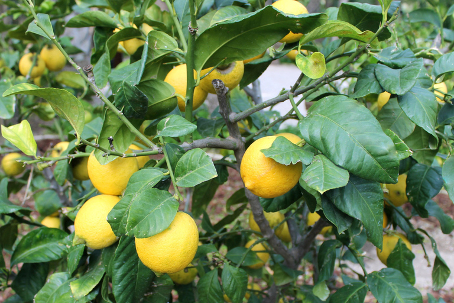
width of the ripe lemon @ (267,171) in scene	62 millimeters.
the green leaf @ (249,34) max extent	148 millimeters.
